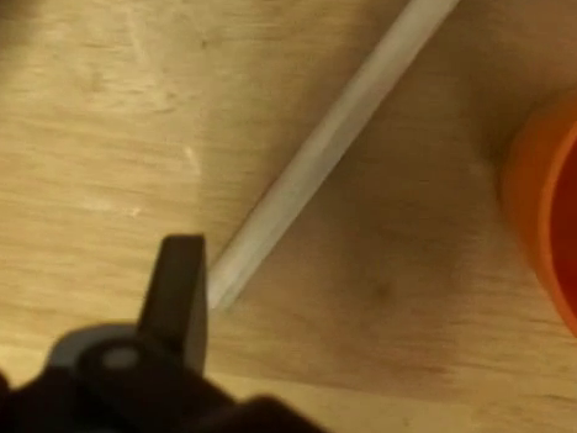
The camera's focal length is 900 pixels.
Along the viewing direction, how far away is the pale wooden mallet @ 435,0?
roughly 26.5 centimeters
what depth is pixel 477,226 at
roughly 28.9 centimeters
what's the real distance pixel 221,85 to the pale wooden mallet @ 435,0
roughly 7.1 centimeters
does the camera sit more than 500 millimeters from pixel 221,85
no
